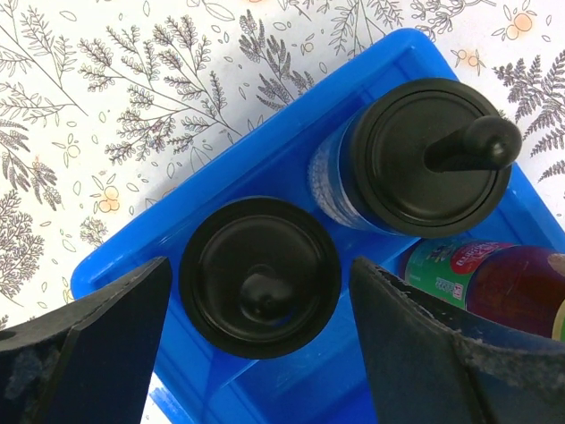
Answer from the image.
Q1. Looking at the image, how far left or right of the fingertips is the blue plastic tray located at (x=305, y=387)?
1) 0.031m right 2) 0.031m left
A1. 1

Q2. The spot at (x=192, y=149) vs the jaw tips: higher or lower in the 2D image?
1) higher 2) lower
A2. 1

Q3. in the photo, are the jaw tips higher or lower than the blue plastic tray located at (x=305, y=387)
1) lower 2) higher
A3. 2

